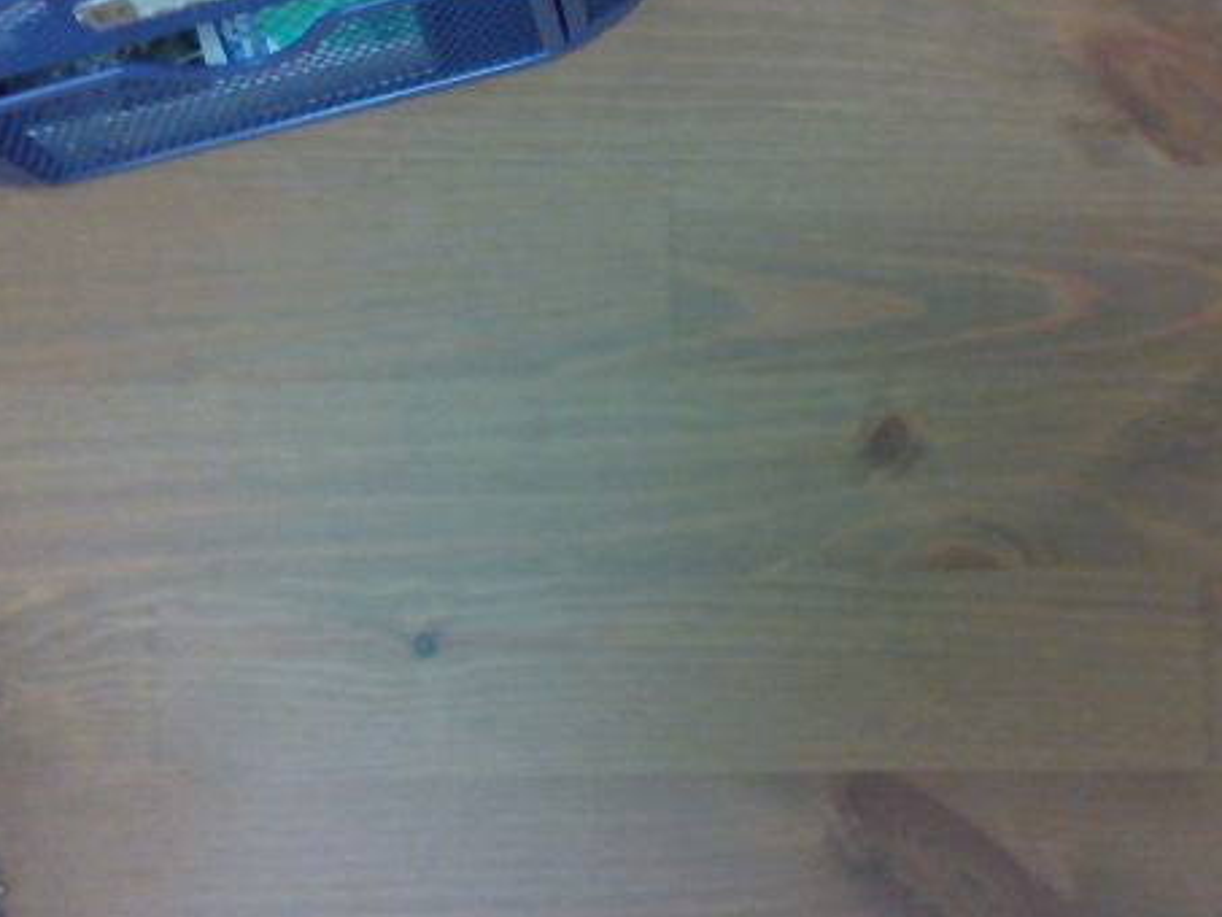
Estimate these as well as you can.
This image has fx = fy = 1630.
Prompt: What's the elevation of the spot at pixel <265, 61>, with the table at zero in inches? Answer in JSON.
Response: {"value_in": 1.7}

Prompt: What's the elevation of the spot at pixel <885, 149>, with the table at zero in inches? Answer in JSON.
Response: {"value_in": 0.0}

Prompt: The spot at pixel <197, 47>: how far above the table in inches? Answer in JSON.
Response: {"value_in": 1.9}

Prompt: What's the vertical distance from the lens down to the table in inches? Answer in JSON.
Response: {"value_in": 14.9}

